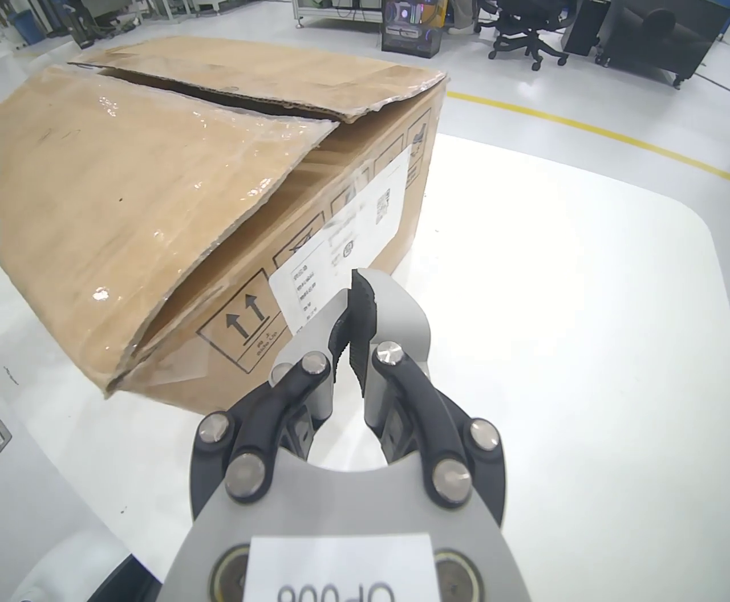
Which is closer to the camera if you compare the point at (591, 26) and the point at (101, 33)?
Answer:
The point at (591, 26).
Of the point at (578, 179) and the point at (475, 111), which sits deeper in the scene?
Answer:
The point at (475, 111).
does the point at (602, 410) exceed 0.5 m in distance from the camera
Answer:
No.
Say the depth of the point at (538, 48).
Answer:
2.09 m.
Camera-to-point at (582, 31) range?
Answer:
2.08 m.
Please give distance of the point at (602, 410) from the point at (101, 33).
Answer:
5.64 m.
